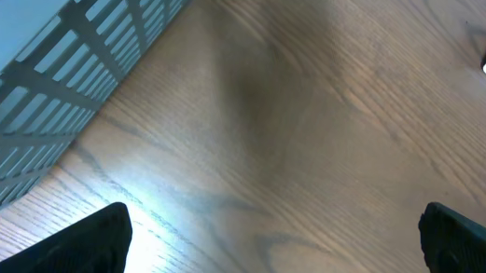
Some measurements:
To center on the grey slatted basket at pixel (34,107), the arm must translate left.
The grey slatted basket at pixel (34,107) is at a depth of eighteen centimetres.
